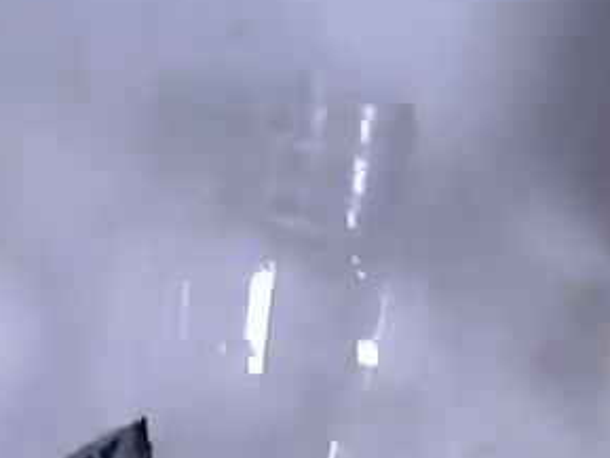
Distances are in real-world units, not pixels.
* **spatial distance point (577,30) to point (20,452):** 0.107 m.
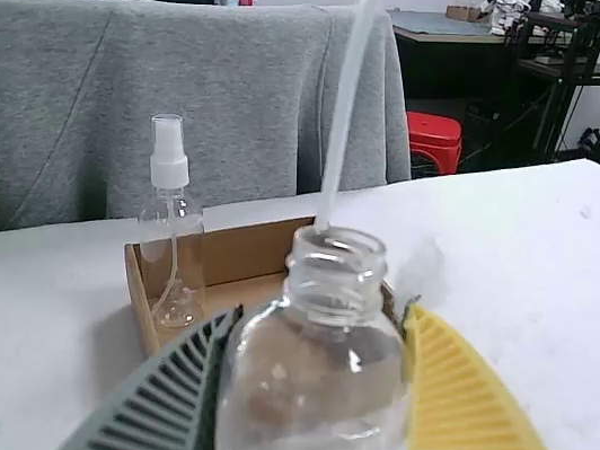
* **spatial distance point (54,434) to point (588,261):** 0.471 m.
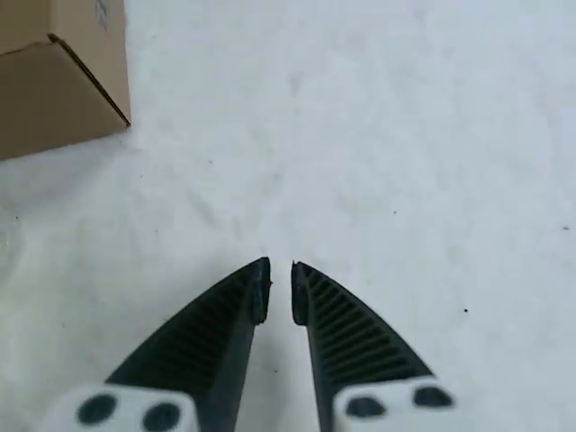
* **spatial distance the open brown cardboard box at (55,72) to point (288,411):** 0.141 m.
